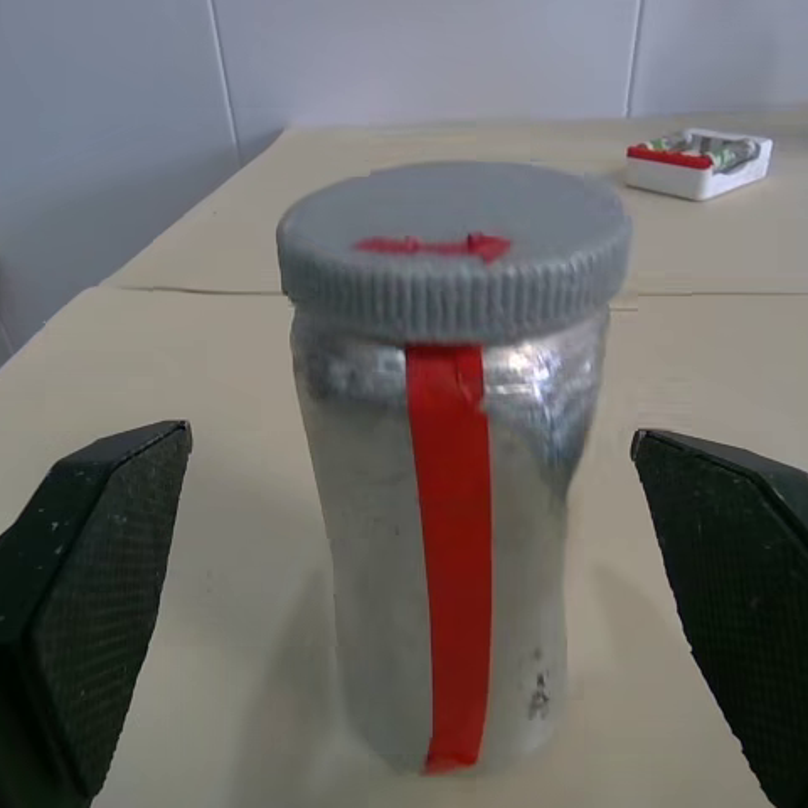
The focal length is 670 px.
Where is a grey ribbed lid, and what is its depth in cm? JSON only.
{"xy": [408, 293], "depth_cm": 7.3}
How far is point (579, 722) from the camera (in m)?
0.125
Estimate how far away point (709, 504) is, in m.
0.081
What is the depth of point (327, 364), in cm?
8.3
